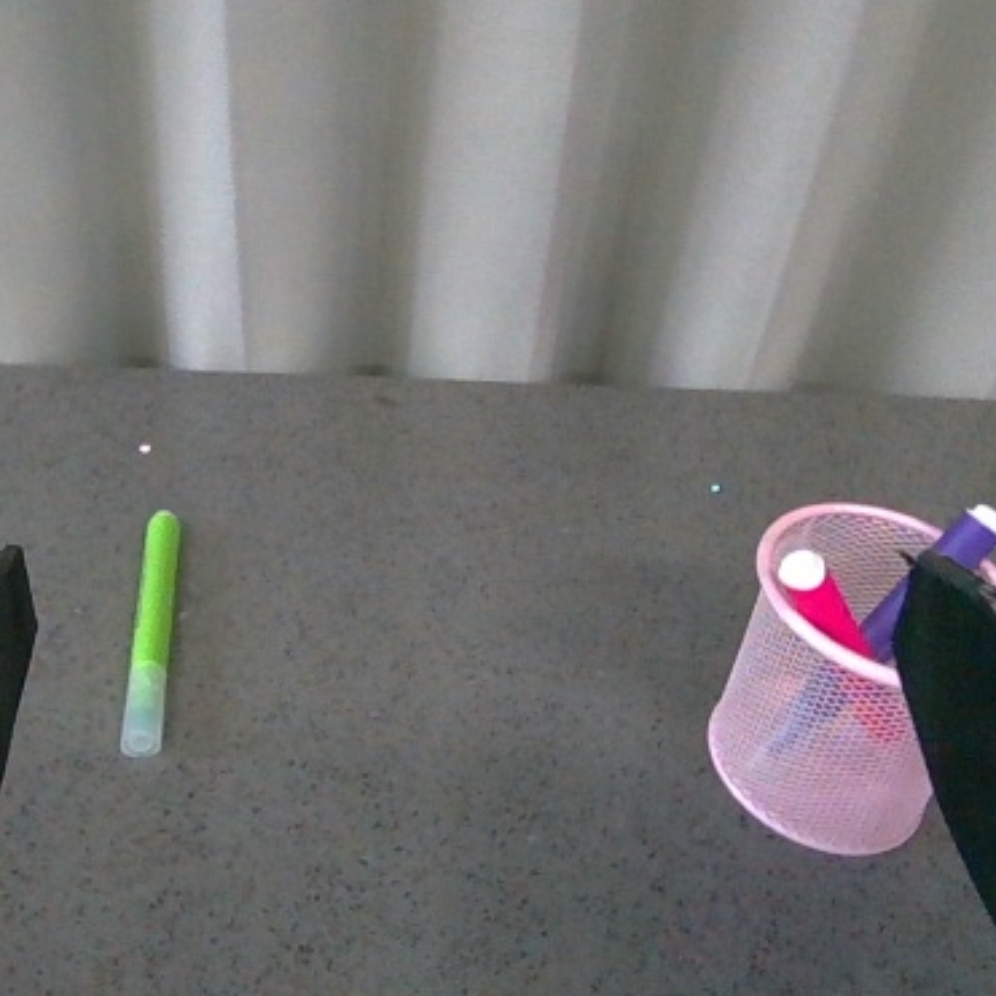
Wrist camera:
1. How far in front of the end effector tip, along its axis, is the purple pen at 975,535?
Something like 17.8 cm.
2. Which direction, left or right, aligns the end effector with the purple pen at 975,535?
I'd say right.
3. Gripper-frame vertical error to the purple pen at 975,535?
Shift 13.6 cm down.
